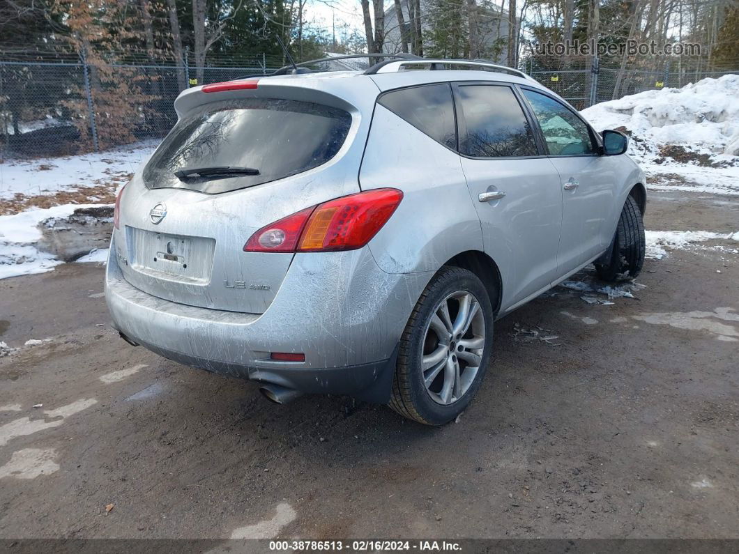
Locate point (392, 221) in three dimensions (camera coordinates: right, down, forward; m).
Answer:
(0.10, -0.24, 2.50)

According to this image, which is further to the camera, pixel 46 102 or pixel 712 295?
pixel 46 102

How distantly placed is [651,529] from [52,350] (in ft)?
12.8

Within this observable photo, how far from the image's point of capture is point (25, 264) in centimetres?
607

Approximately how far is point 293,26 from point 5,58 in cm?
920

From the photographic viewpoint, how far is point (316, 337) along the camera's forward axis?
2.38m

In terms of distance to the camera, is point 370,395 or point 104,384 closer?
point 370,395

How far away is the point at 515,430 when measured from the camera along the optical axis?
2.94m

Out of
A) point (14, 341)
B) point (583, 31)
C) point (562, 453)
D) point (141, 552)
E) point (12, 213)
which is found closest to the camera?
point (141, 552)

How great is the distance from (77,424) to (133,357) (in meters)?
0.88

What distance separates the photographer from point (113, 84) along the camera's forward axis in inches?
631

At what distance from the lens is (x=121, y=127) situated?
15.9m

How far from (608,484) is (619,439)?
39 centimetres

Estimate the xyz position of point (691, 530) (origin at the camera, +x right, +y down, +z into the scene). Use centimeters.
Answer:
(122, 96, 222)

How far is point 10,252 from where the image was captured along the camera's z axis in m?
6.12

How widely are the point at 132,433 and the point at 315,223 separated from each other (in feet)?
5.23

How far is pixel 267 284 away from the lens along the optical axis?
2.41 meters

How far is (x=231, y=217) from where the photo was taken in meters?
2.48

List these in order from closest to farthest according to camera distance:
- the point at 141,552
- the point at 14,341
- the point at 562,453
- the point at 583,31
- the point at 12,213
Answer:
the point at 141,552, the point at 562,453, the point at 14,341, the point at 12,213, the point at 583,31

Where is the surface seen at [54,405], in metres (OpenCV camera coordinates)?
(-1.82, 0.74, 3.39)

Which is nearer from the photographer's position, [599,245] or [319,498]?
[319,498]

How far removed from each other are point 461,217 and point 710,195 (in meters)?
8.94

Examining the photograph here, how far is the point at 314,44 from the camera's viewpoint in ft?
79.4
